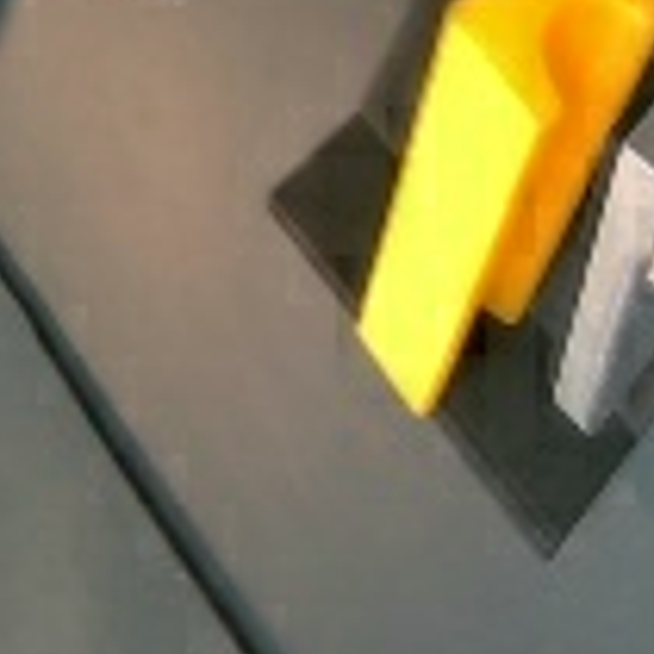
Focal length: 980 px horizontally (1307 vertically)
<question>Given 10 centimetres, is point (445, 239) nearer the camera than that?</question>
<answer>no</answer>
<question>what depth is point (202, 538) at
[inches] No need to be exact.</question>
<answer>15 inches</answer>
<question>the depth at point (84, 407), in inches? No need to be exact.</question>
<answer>16 inches</answer>
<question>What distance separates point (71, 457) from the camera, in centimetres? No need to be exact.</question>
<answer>39 centimetres</answer>
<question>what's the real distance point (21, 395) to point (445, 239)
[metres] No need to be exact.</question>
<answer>0.23 metres</answer>
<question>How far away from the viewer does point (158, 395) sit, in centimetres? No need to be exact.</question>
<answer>39 centimetres</answer>
